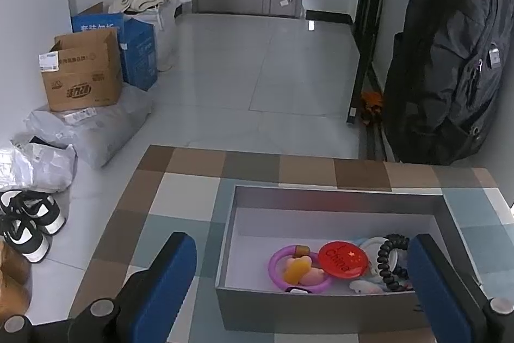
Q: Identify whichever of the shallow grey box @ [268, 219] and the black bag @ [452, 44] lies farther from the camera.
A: black bag
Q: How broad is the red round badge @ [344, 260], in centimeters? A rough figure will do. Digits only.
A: 4
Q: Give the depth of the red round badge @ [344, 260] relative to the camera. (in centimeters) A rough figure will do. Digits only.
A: 26
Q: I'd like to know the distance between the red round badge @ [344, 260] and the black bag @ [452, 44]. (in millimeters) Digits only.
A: 385
